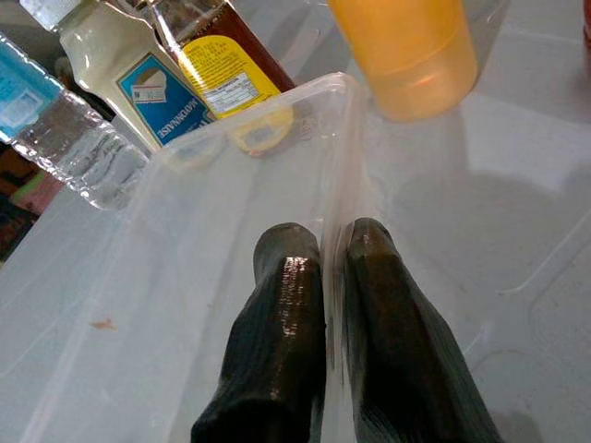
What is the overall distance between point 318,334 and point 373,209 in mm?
110

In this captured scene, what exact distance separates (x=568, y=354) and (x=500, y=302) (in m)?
0.022

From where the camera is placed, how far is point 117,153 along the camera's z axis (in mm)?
305

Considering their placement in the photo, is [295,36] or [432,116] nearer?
[432,116]

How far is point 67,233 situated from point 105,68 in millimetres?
227

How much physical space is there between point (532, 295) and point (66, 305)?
292mm

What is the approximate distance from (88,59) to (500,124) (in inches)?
8.81

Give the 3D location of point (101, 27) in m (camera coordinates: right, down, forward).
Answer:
(-0.112, -0.111, 0.214)

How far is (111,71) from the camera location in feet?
0.729

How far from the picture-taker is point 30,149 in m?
0.269

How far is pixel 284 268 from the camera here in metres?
0.073

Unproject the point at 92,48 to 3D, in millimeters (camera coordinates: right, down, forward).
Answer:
(-118, -99, 215)

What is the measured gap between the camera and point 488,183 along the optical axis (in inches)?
5.71

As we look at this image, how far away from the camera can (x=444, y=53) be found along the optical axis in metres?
0.158

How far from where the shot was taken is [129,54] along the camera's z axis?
0.224 meters

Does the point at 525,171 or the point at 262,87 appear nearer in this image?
the point at 525,171

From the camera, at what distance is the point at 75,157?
27.9cm

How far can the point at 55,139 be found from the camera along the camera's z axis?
0.276 metres

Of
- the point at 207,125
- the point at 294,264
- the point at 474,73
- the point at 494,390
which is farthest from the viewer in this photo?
the point at 207,125

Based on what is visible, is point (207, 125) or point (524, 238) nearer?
point (524, 238)

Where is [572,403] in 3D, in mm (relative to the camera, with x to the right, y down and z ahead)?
(70, 47, 95)

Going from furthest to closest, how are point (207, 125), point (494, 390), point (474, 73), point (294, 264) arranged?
point (207, 125) > point (474, 73) > point (494, 390) > point (294, 264)

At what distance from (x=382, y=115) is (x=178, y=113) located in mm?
134
